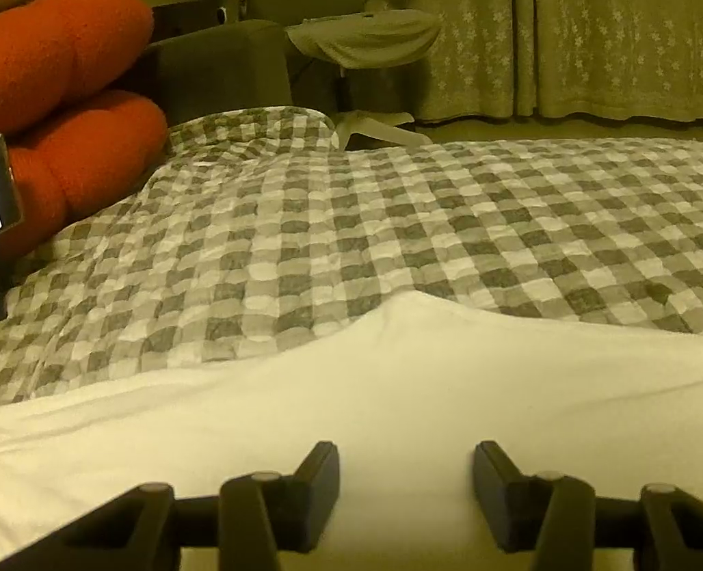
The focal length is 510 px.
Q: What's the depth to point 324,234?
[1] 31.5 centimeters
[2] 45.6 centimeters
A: [1] 31.5 centimeters
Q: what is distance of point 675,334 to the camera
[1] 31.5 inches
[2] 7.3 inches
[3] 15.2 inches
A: [2] 7.3 inches
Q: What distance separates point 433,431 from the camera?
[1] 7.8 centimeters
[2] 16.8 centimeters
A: [2] 16.8 centimeters
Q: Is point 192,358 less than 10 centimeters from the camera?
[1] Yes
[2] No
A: [2] No
